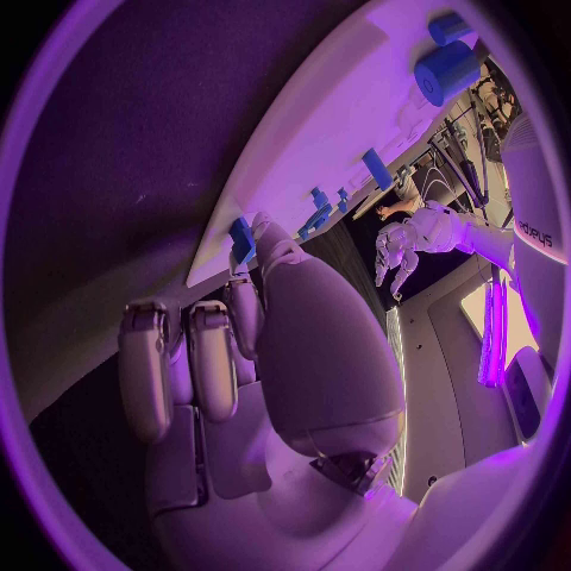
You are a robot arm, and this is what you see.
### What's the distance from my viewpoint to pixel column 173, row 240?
9.7 cm

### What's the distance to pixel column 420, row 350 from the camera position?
146.5 cm

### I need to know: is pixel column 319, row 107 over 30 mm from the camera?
Yes

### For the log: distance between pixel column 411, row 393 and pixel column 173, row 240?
202.1 cm

